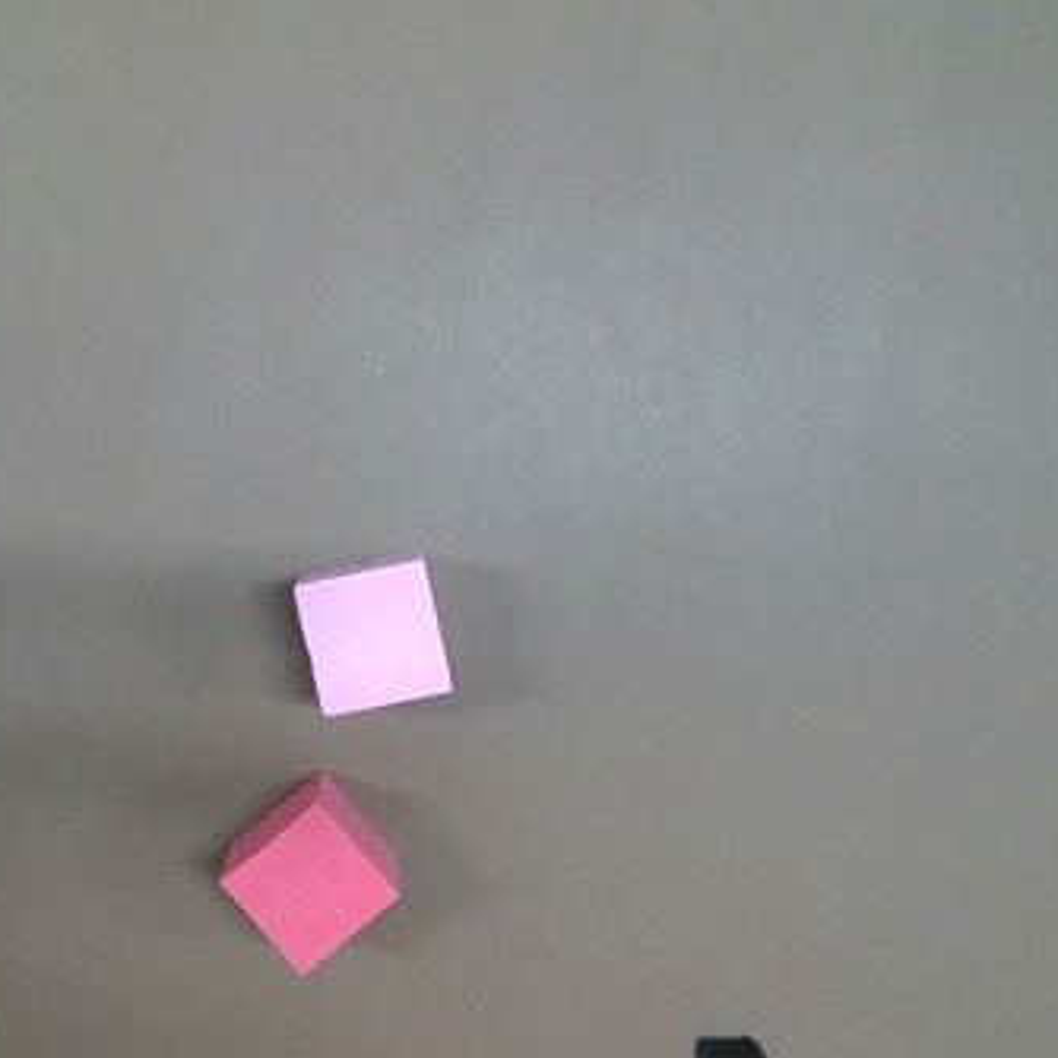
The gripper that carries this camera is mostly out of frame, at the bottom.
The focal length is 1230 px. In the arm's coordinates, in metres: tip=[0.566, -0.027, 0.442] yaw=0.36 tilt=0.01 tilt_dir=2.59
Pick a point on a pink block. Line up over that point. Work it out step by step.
Pink block: at (365, 619)
Spot straight below the gripper: (390, 648)
Error right in the picture ≈ -0.010 m
Error up in the picture ≈ 0.013 m
Picture right, in the arm's axes = (cos(yaw), sin(yaw)) = (cos(0.36), sin(0.36)) = (0.936, 0.352)
Picture up, in the arm's axes = (-sin(yaw), cos(yaw)) = (-0.352, 0.936)
Move = error right * picture right + error up * picture up = -0.010 * (0.936, 0.352) + 0.013 * (-0.352, 0.936) = (-0.014, 0.009) m
New position = tip + move = (0.566, -0.027) + (-0.014, 0.009) = (0.552, -0.018) m
Length of the move = sqrt((-0.014)^2 + 0.009^2) = 0.017 m
Lined up before moving (within 0.02 m)? 0.017 < 0.02, so yes
